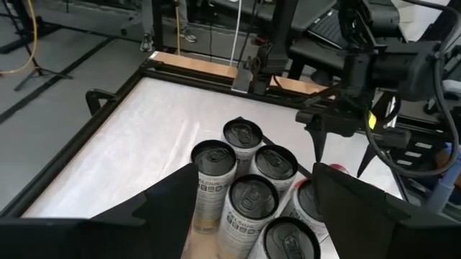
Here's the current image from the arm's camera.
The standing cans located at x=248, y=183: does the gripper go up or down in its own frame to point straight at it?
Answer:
down
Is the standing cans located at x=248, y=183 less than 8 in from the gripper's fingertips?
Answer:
yep
